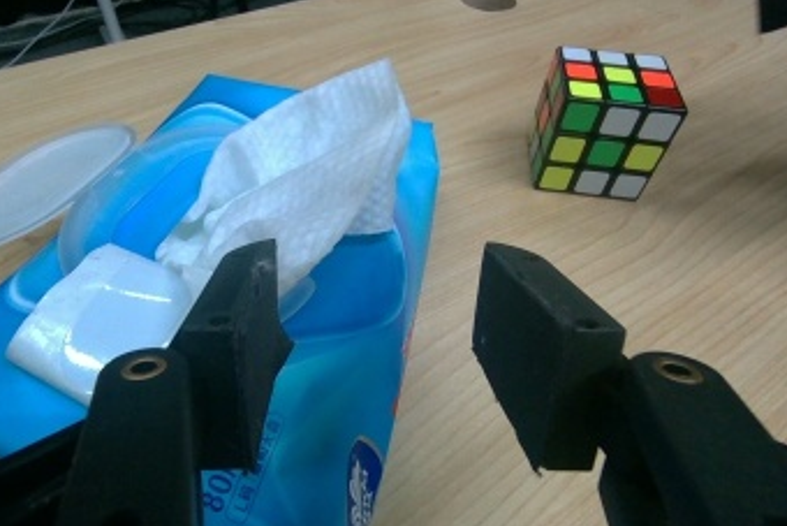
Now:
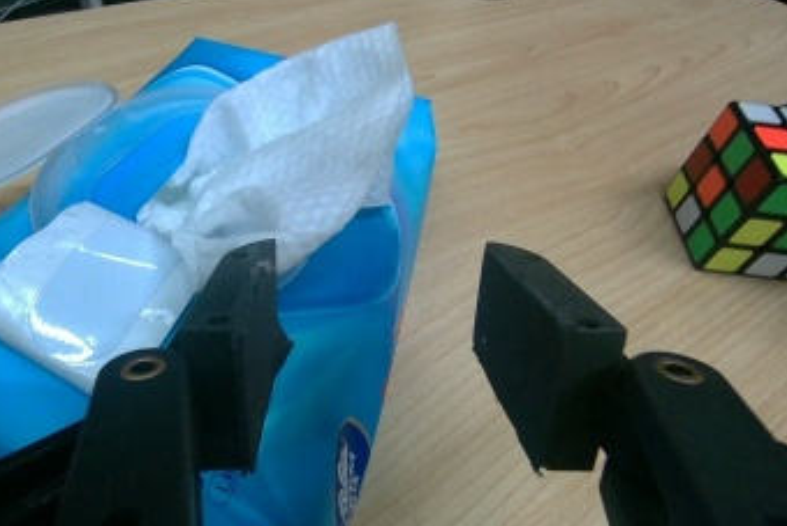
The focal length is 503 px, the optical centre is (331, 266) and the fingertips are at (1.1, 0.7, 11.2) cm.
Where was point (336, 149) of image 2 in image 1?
[334, 180]
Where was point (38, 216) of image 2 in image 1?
[66, 259]
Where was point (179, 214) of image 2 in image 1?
[194, 248]
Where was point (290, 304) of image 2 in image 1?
[300, 331]
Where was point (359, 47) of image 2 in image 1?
[357, 83]
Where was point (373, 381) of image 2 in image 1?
[383, 398]
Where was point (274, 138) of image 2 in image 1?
[280, 174]
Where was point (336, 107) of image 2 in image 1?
[337, 141]
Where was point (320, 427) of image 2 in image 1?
[331, 446]
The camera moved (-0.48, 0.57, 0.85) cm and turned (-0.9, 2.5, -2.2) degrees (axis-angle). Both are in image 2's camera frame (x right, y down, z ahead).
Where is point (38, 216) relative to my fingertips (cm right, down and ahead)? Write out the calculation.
In image 1: (66, 259)
Lens distortion: small
With the camera's turn undone = (66, 259) rotated by (0.9, -2.5, 2.2) degrees = (38, 240)
Parallax in y = 240 − 216 = 24 px
Pixels from centre = 240 − 266 = -26 px
Depth = (focal length × move down − pixels from centre × move ahead) ÷ parallax = (503 × 0.57 − (-26) × 0.85) ÷ 24 = (286.71 − (-22.1)) ÷ 24 = 308.81 ÷ 24 = 12.9 cm
Right of the camera = (x − centre x) × depth ÷ focal length = (38 − 331) × 12.9 ÷ 503 = -7.5 cm
Down from the camera = (y − centre y) × depth ÷ focal length = (216 − 266) × 12.9 ÷ 503 = -1.3 cm
From the fingertips = (right, down, depth) − fingertips = (-7.5, -1.3, 12.9) − (1.1, 0.7, 11.2) = (-8.6, -2.0, 1.7) cm
Would closing now pinch that exact spot? no
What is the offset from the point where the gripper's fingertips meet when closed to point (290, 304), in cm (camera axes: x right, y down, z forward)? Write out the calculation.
In image 1: (300, 331)
Lens distortion: small
With the camera's turn undone = (300, 331) rotated by (0.9, -2.5, 2.2) degrees = (276, 322)
Parallax in y = 322 − 304 = 18 px
Pixels from centre = 322 − 266 = 56 px
Depth = (focal length × move down − pixels from centre × move ahead) ÷ parallax = (503 × 0.57 − 56 × 0.85) ÷ 18 = (286.71 − 47.6) ÷ 18 = 239.11 ÷ 18 = 13.3 cm
Right of the camera = (x − centre x) × depth ÷ focal length = (290 − 331) × 13.3 ÷ 503 = -1.1 cm
Down from the camera = (y − centre y) × depth ÷ focal length = (304 − 266) × 13.3 ÷ 503 = 1.0 cm
From the fingertips = (right, down, depth) − fingertips = (-1.1, 1.0, 13.3) − (1.1, 0.7, 11.2) = (-2.2, 0.3, 2.1) cm
Would closing now pinch that exact spot? no
